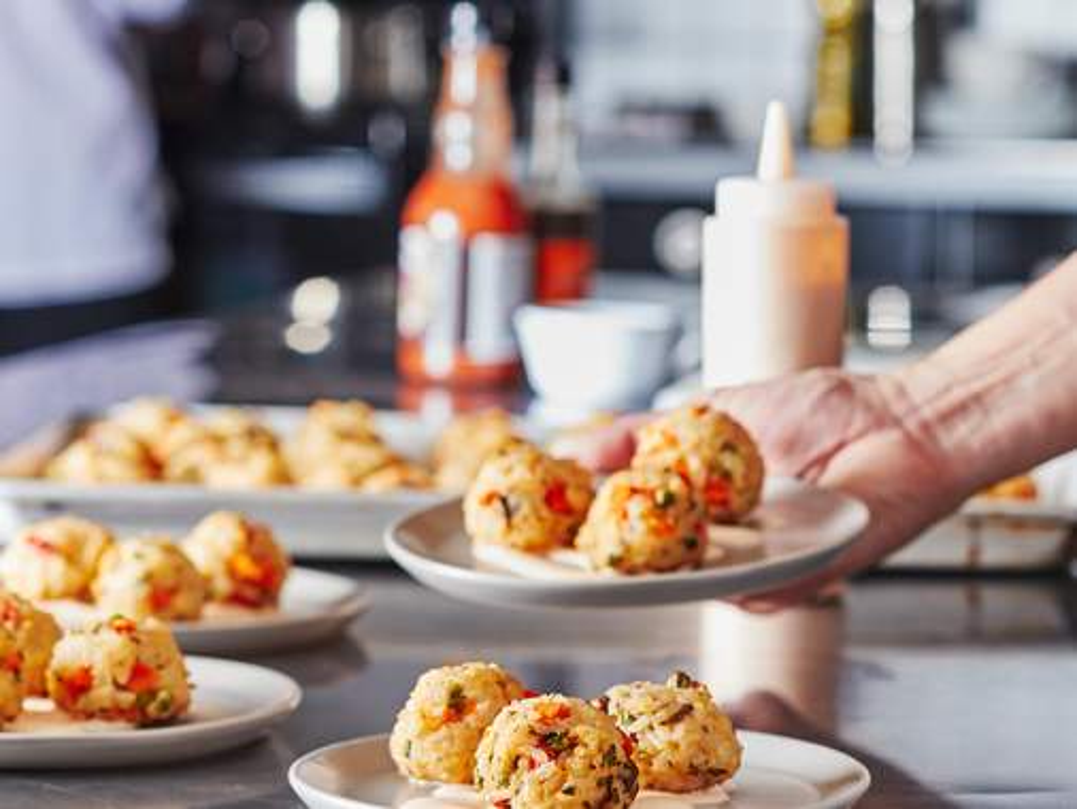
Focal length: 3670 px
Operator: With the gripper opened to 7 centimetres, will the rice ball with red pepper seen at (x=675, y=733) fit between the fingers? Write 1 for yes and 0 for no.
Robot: 1
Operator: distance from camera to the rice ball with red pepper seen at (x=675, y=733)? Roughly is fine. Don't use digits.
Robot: one hundred nineteen centimetres
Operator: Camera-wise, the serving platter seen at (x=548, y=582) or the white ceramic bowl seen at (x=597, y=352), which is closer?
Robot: the serving platter
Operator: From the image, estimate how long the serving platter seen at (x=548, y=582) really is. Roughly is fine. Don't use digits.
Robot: seventeen centimetres
